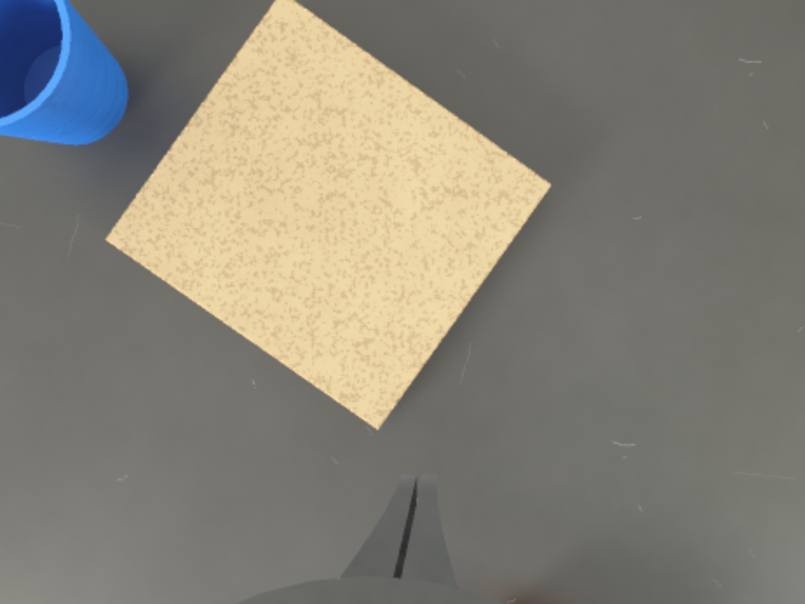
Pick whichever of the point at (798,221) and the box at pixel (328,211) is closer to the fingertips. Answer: The box at pixel (328,211).
